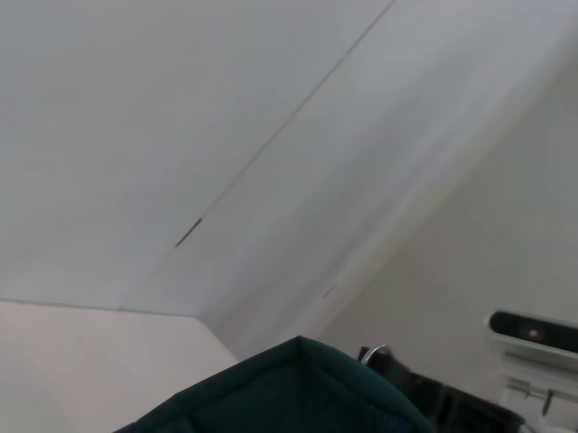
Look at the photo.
Question: Along the viewing direction, how far away is the point at (520, 87), in centimeters? Answer in JSON.
Answer: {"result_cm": 130.9}

Question: Which is nearer to the camera, would you say: the point at (378, 124) or the point at (264, 174)? Answer in JSON.
Answer: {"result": "point at (264, 174)"}

Question: Please identify which of the point at (200, 271) and the point at (394, 345) is nearest the camera. Answer in JSON.
Answer: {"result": "point at (200, 271)"}

Question: Tell me the distance from the viewpoint to the point at (457, 163). Use centimeters. Answer in JSON.
Answer: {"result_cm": 139.8}

Question: Tell me how far into the scene the point at (198, 355) sits, measured from the camera. Use centimeters. Answer in JSON.
Answer: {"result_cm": 72.1}

Question: What's the straight distance from the point at (198, 355) over to the point at (378, 124), in centimeters? Answer in JSON.
Answer: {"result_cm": 41.8}

